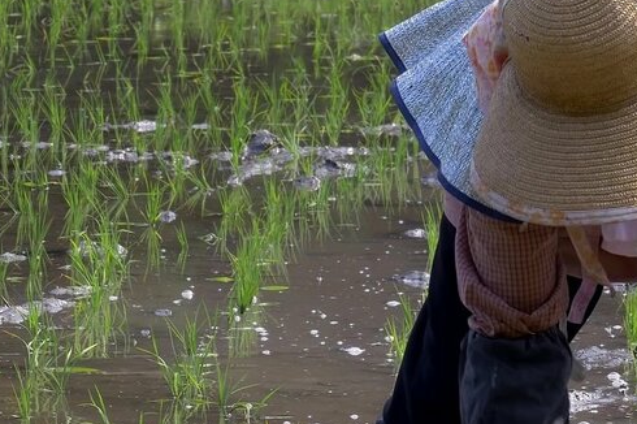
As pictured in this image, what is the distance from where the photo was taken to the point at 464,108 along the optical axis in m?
4.13

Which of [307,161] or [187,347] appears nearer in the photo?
[187,347]

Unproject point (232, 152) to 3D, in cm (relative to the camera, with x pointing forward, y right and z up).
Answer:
(922, -23, 16)

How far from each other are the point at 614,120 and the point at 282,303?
374cm

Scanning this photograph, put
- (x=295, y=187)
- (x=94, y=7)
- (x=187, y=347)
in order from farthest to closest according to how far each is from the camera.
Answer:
(x=94, y=7) → (x=295, y=187) → (x=187, y=347)

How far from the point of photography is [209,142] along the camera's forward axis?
9649 mm

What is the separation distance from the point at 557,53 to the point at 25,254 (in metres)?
4.47

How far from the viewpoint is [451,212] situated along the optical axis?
440 centimetres

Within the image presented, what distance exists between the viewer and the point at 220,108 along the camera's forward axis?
10383 millimetres

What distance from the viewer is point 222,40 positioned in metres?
12.2

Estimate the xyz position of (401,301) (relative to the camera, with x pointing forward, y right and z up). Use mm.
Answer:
(7029, 168, -182)

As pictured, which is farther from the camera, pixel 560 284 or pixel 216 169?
pixel 216 169

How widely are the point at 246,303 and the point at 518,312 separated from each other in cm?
297

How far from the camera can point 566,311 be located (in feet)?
14.0

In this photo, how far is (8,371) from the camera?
6.49 metres

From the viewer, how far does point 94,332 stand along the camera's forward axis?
22.5 feet

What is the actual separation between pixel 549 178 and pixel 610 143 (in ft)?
0.27

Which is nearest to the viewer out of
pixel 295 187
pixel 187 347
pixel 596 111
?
pixel 596 111

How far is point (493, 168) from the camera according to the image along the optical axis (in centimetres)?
367

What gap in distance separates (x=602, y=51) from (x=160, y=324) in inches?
143

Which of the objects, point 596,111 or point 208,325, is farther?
point 208,325

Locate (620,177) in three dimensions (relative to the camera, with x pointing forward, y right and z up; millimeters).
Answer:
(3534, 311, 35)

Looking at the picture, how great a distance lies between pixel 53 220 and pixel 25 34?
4.17 m
